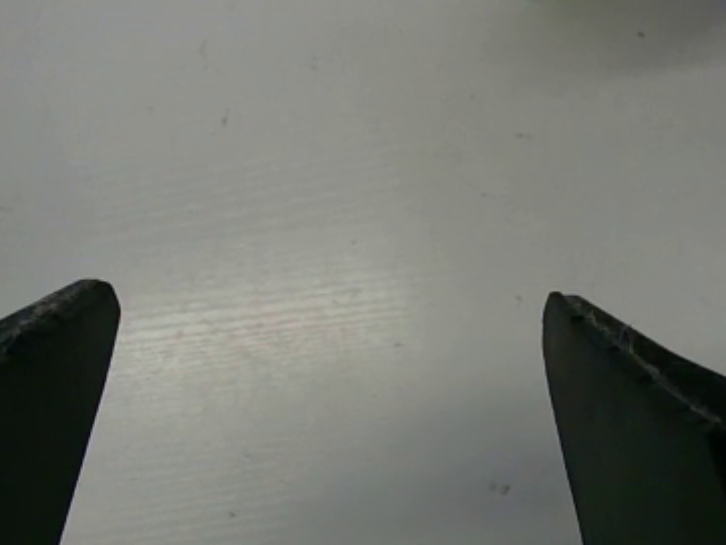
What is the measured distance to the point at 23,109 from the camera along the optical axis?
38.5cm

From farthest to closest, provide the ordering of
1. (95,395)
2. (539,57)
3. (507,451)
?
(539,57) → (507,451) → (95,395)

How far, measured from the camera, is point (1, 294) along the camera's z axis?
0.37 m

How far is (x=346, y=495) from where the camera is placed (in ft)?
1.16

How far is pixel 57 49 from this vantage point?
15.29 inches

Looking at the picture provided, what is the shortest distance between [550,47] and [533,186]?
0.230 feet

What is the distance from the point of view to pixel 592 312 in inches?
5.07

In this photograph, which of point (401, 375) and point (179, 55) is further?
point (179, 55)

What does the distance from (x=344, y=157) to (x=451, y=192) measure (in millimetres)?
53

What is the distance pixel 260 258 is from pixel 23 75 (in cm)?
15.4

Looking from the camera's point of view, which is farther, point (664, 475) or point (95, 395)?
point (95, 395)

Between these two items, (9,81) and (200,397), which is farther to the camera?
(9,81)

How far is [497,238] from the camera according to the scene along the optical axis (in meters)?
0.37

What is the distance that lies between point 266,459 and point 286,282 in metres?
0.08

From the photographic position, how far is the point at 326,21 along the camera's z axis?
1.262 ft

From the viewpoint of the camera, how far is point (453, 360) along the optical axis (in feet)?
1.18

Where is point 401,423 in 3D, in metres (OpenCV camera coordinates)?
(0.017, 0.067, 0.358)

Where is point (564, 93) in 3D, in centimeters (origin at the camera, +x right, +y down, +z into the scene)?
(9.7, -8.6, 37.5)

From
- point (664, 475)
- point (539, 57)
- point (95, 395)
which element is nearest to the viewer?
point (664, 475)

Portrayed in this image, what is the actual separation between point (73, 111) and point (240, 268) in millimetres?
116

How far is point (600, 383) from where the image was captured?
115 millimetres

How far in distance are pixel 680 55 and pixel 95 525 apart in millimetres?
349

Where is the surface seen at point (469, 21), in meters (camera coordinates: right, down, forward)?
(0.052, -0.124, 0.382)
